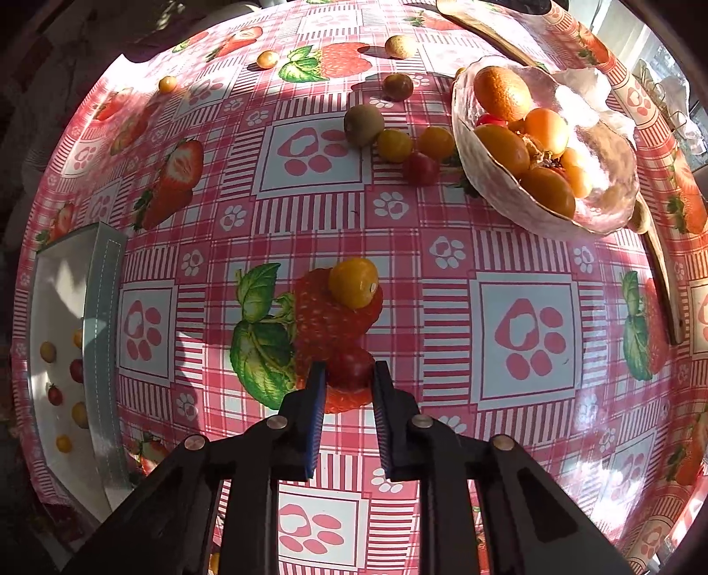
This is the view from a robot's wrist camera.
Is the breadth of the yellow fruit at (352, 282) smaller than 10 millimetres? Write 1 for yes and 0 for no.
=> 0
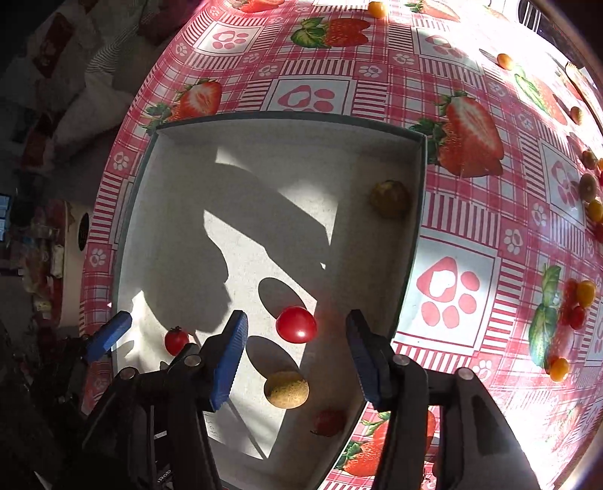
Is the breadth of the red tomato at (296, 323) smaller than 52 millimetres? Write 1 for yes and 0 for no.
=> 1
